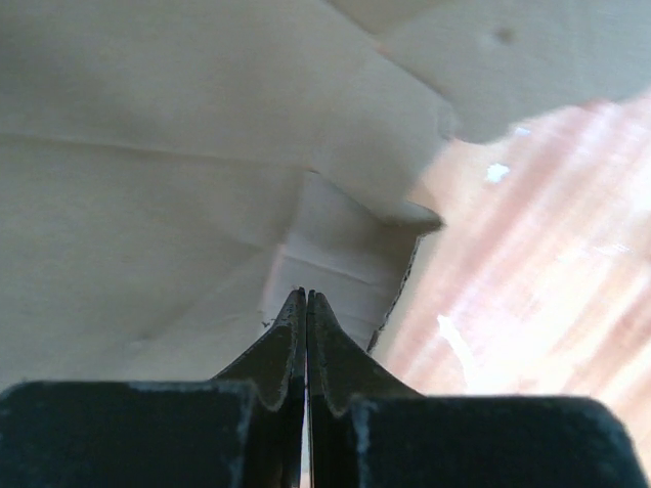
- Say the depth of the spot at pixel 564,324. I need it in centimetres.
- 16.9 centimetres
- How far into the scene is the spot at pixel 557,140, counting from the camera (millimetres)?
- 152 millimetres
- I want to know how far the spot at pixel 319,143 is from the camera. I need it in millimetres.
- 160 millimetres
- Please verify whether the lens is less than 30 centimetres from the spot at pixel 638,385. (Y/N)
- Y
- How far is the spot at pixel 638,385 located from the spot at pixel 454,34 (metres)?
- 0.147 metres
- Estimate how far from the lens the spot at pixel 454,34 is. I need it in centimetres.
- 14.6 centimetres
